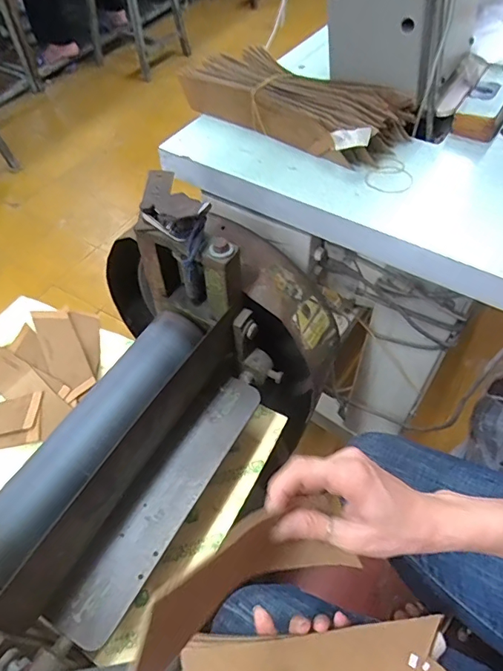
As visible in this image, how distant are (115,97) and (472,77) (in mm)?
2014

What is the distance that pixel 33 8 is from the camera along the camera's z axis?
2.26 meters

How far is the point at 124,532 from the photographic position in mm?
469

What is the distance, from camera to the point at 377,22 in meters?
0.52

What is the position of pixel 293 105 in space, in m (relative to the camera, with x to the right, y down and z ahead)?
(0.046, -0.255, 0.521)

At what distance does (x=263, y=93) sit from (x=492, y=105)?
28.3cm

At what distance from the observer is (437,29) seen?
517 millimetres

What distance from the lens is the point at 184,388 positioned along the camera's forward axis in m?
0.52

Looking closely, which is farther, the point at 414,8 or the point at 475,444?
the point at 475,444

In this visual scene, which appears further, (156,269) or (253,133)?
(253,133)

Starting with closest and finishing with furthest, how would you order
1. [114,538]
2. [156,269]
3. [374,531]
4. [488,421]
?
[374,531]
[114,538]
[156,269]
[488,421]

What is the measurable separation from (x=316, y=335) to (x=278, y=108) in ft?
0.85

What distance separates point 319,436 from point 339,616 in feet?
2.24

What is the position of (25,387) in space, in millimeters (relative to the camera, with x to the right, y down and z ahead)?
(-322, 74, 672)

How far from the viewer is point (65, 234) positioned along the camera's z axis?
62.71 inches

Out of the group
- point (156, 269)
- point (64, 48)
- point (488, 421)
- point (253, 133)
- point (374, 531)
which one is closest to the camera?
point (374, 531)

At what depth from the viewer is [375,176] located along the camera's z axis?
52.6 centimetres

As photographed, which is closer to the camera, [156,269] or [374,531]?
[374,531]

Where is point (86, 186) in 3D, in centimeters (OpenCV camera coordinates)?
(-59.9, -54.0, 170.8)

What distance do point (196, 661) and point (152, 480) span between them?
0.17m

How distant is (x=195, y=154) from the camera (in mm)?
556

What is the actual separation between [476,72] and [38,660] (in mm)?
811

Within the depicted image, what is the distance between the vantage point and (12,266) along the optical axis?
154.5 cm
